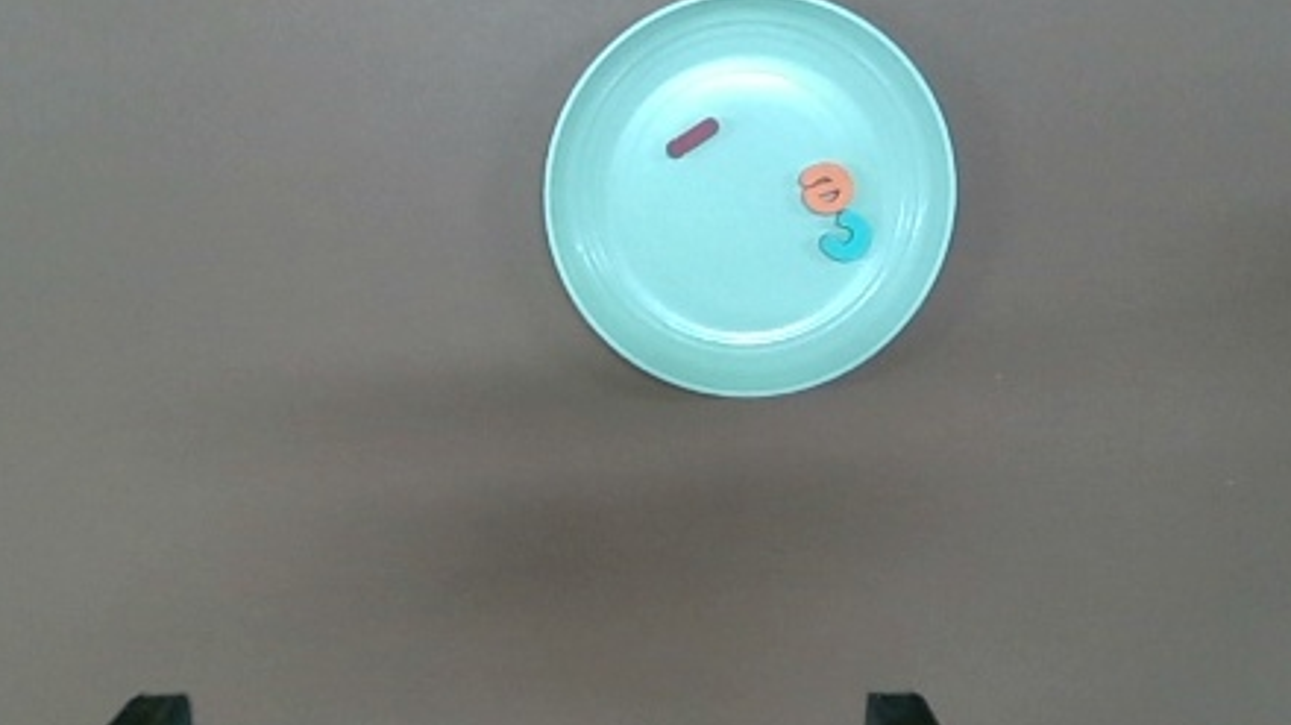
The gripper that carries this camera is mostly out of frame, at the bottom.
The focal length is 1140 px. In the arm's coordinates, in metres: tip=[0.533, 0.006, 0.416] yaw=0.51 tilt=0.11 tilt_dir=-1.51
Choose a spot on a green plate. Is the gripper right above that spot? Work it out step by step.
Green plate: at (696, 262)
Going straight down, the gripper lands at: (623, 259)
Error right in the image ~ 0.037 m
Error up in the image ~ -0.002 m
Image right, in the arm's axes = (cos(yaw), sin(yaw)) = (cos(0.51), sin(0.51)) = (0.873, 0.488)
Image up, in the arm's axes = (-sin(yaw), cos(yaw)) = (-0.488, 0.873)
Move = error right * image right + error up * image up = 0.037 * (0.873, 0.488) + (-0.002) * (-0.488, 0.873) = (0.033, 0.016) m
New position = tip + move = (0.533, 0.006) + (0.033, 0.016) = (0.566, 0.022) m
Length of the move = sqrt(0.033**2 + 0.016**2) = 0.037 m
Lined up (within 0.02 m)? 0.037 >= 0.02, so no
